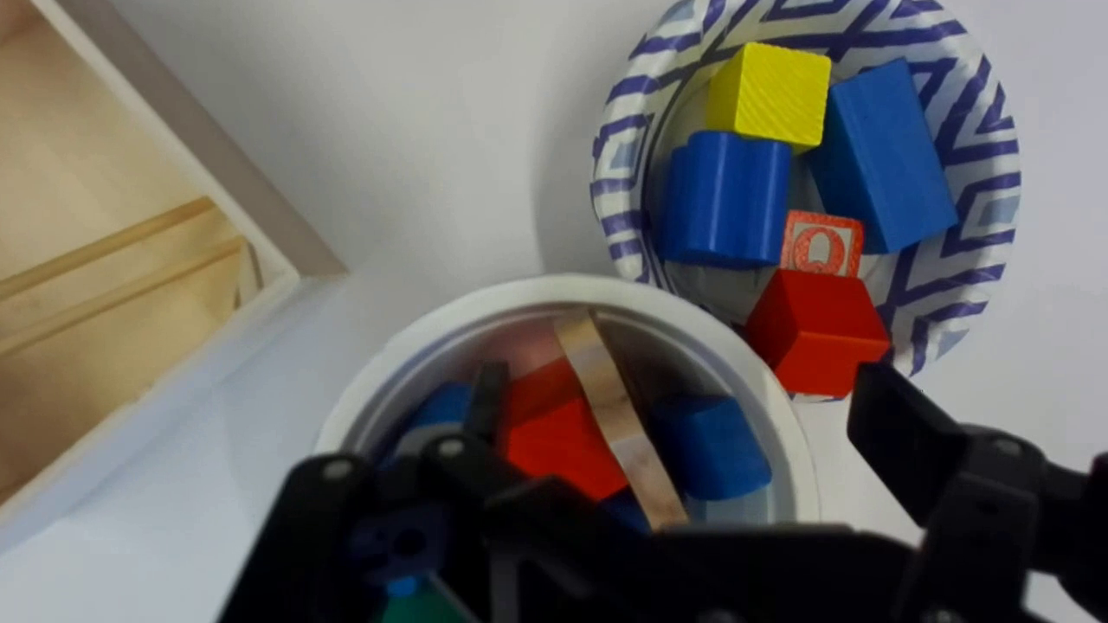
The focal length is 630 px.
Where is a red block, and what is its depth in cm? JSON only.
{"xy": [814, 325], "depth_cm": 19.2}
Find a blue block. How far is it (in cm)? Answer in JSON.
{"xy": [879, 176], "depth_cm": 21.4}
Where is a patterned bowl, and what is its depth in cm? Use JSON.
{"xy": [932, 282], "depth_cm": 23.2}
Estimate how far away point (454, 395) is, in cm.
18.9
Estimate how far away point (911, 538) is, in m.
0.263
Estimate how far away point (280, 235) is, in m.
0.178
